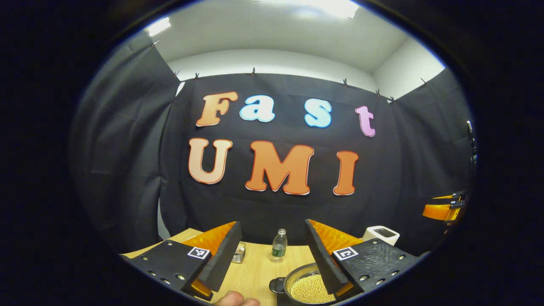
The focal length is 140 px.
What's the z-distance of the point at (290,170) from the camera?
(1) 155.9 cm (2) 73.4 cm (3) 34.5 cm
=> 2
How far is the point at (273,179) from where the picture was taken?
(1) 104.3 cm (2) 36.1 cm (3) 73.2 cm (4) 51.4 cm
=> 3
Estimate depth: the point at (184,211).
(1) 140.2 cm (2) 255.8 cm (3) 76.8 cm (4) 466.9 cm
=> 3
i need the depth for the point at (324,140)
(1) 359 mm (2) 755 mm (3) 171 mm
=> 2
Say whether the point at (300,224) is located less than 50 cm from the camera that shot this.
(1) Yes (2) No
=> 2
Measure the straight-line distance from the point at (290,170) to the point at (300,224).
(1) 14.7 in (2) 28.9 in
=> 1
